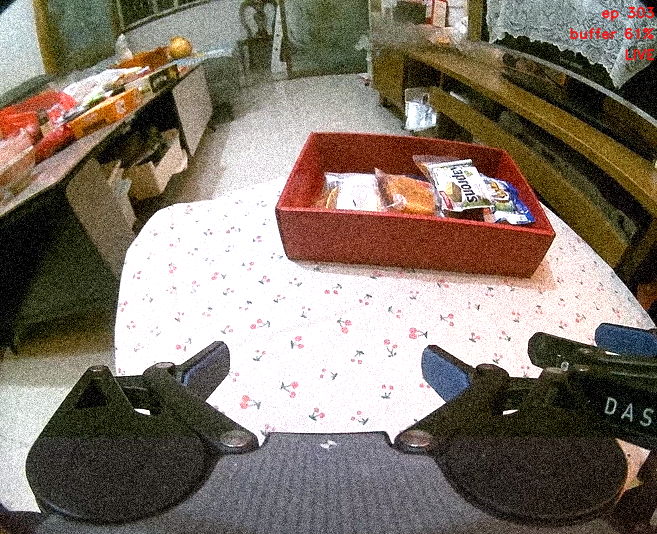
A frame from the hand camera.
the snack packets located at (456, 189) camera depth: 30.9 centimeters
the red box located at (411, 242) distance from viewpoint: 29.0 centimeters
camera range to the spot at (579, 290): 28.1 centimeters
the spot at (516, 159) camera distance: 47.5 centimeters
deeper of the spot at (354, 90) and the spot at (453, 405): the spot at (354, 90)
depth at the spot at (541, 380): 7.3 centimeters
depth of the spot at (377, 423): 21.7 centimeters
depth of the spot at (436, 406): 22.2 centimeters
